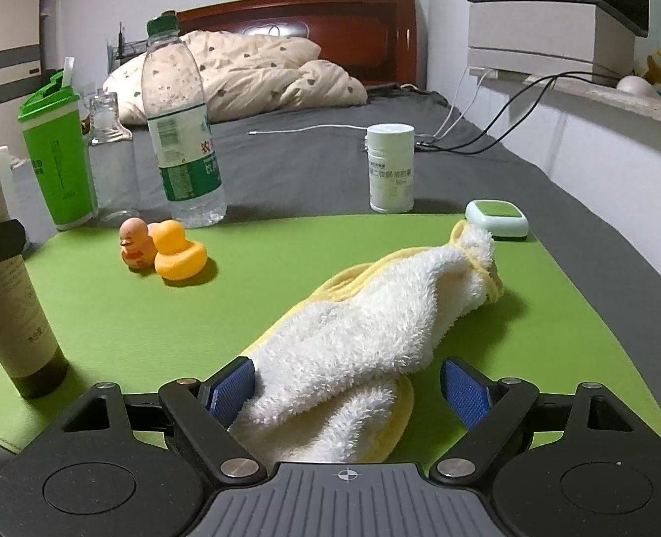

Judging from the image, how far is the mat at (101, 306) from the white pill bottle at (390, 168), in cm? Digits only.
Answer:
28.5
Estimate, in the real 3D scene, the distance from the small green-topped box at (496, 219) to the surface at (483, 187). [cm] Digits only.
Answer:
15.4
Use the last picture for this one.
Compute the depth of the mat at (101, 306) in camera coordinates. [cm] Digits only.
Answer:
25.2
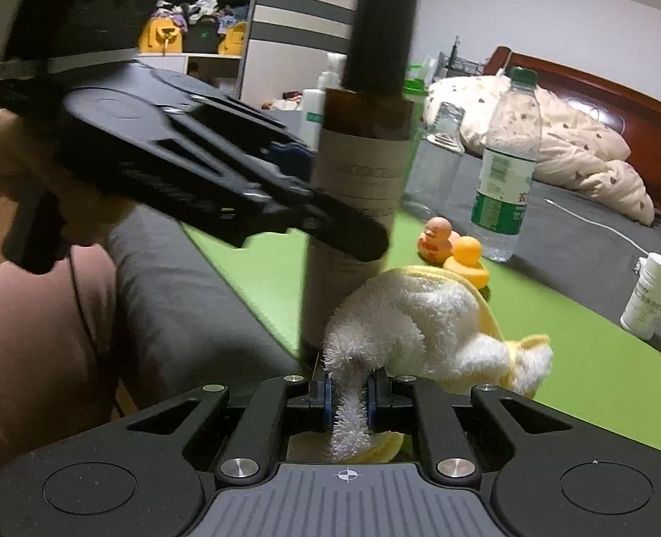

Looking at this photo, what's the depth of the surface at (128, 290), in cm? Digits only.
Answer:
26.9
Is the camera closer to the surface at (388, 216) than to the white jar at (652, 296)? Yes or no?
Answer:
Yes.
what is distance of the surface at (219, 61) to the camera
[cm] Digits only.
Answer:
214.7
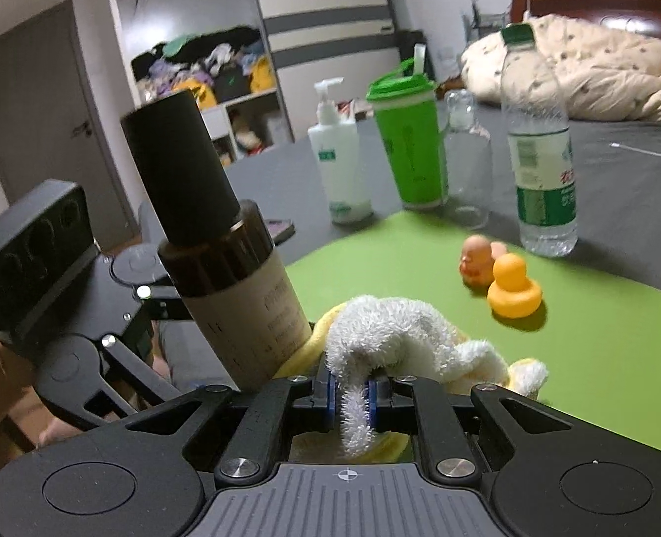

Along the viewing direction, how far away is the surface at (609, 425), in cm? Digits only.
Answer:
15.4
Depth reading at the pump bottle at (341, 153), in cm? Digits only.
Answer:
45.5
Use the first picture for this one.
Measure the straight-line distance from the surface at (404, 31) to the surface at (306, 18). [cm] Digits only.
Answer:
53.5
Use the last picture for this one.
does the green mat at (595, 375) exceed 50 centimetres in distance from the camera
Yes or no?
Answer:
No.
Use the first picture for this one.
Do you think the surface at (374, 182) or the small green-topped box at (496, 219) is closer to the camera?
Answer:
small green-topped box at (496, 219)
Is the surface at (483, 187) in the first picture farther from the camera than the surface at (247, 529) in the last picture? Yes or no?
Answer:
Yes.
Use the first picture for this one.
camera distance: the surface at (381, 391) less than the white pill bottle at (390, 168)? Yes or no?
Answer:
Yes.
